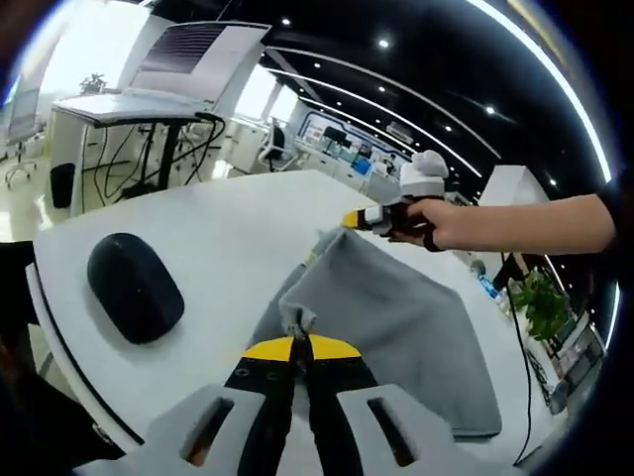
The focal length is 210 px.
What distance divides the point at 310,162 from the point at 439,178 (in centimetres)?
278.0

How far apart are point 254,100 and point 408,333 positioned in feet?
19.199

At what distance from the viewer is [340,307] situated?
8.29 inches

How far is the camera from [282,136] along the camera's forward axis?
2386 millimetres

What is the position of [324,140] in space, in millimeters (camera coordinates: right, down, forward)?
(442, -2968, 5686)

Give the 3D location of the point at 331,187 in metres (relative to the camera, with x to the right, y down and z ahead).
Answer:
(0.089, -0.216, 0.832)

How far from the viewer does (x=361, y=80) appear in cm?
367.9

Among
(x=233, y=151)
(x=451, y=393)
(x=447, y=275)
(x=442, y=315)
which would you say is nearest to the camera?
(x=451, y=393)

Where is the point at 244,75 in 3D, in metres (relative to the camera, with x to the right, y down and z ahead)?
(-1.309, -3.318, 3.101)

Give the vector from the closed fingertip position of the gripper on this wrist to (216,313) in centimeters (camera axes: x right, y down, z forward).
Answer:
(-7.1, 0.7, 2.4)

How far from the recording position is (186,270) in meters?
0.168

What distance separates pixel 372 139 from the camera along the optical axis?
18.303 feet

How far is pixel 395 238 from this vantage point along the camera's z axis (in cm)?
31.1

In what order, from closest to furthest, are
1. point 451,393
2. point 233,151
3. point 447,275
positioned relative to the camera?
point 451,393 → point 447,275 → point 233,151

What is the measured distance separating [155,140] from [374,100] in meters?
4.922

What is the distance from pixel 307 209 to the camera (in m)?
0.458

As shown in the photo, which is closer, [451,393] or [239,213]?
[451,393]

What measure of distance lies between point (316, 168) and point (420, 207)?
8.970ft

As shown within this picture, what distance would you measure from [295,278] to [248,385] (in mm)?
168

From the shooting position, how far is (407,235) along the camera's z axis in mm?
296

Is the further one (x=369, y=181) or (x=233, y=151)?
(x=233, y=151)

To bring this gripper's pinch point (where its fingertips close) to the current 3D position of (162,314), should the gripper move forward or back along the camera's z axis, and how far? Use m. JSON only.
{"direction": "back", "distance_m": 0.022}

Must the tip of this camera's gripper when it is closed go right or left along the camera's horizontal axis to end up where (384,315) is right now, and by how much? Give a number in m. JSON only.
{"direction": "right", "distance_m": 0.094}

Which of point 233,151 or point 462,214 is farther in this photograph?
point 233,151

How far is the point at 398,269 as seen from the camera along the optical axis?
14.45 inches

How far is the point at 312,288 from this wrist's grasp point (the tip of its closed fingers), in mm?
94

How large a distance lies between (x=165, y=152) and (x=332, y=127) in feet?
19.933
